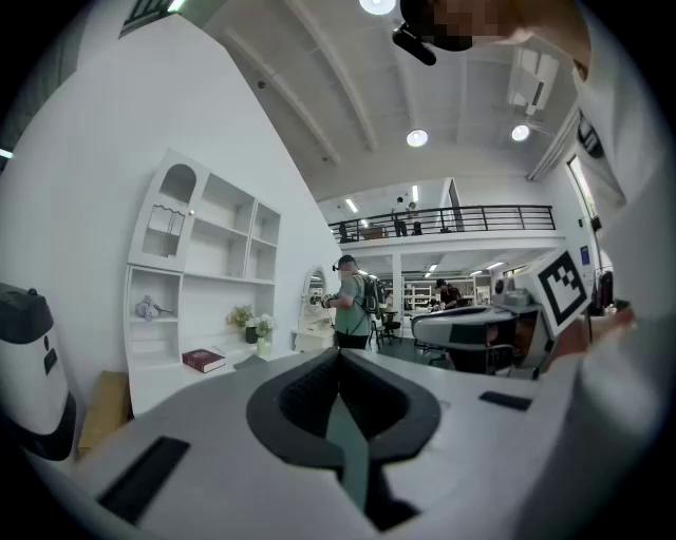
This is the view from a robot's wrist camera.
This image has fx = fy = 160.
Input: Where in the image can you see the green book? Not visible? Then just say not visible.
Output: not visible
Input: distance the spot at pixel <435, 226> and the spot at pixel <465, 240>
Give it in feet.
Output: 3.2
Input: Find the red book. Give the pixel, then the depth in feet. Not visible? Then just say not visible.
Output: <204, 361>, 2.1ft
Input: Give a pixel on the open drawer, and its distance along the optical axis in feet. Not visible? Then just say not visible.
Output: not visible
